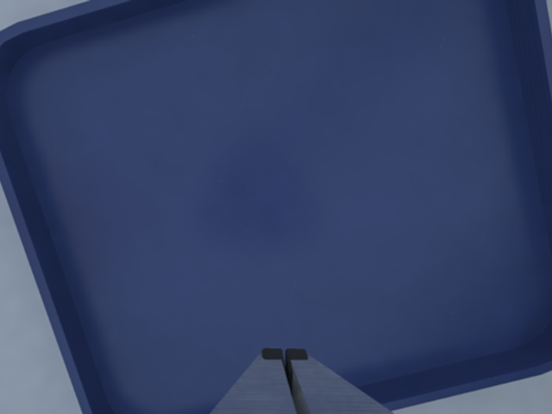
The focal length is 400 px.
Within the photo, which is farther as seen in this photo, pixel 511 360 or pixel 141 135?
pixel 511 360

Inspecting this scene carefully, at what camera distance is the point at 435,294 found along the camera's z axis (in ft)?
0.78

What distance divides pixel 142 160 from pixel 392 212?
14.2cm

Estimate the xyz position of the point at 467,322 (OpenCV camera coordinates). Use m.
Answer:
(0.110, 0.066, 0.242)

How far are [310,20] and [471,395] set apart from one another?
23.6 centimetres

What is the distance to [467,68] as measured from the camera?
0.22m

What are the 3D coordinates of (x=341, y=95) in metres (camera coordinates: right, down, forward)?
(0.035, -0.060, 0.220)

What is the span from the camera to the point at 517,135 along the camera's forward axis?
0.753ft

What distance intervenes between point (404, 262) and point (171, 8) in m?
0.19

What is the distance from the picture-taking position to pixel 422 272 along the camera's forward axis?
23.6 centimetres

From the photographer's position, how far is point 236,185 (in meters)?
0.22

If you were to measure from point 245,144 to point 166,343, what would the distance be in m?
0.12

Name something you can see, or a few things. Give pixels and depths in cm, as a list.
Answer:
- tray (291, 193): 22.5 cm

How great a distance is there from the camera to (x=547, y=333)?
9.58 inches

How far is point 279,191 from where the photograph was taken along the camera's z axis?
0.22 metres

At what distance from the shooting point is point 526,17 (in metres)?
0.21
